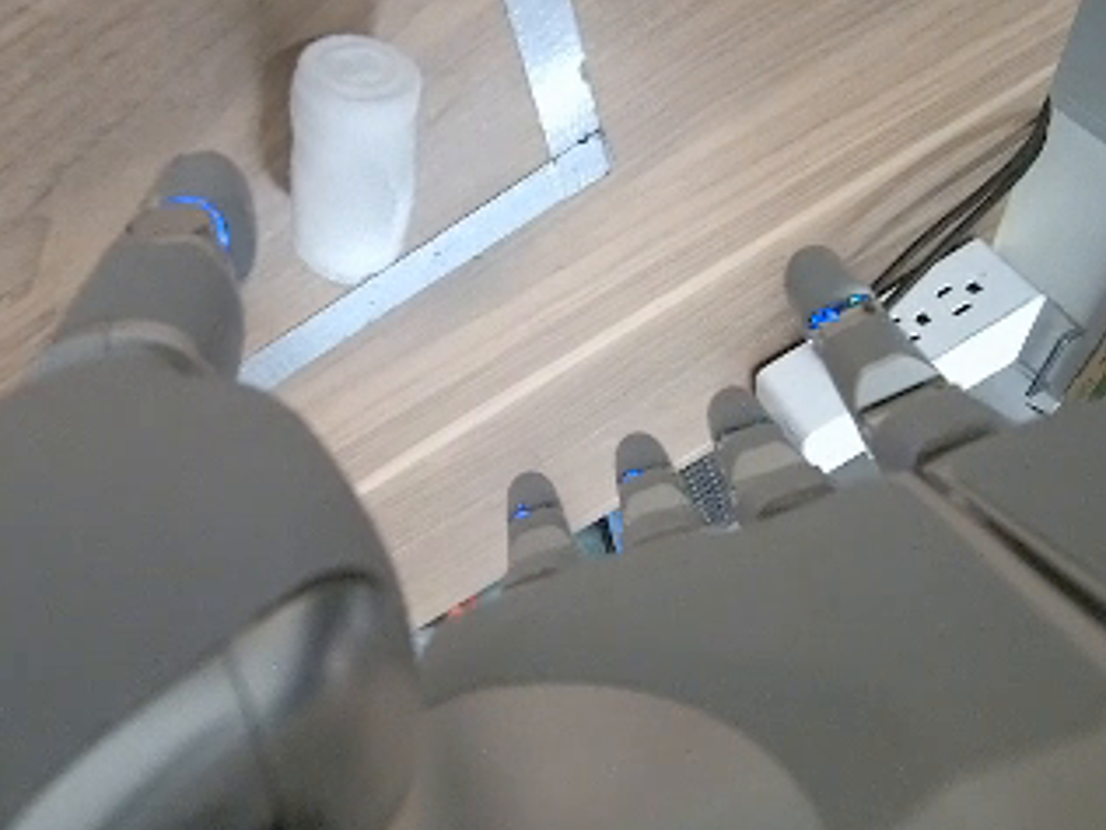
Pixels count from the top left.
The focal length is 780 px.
Query: Looking through the camera, which side of the white bandage roll does the white power strip sit on, left or right?
Result: right
Query: Someone sees this photo directly on a screen. Which half, left or right, should they look at to find the white power strip?
Result: right
Query: Turning the image 90 degrees clockwise, in which half would the white bandage roll land, bottom or top?
Result: top
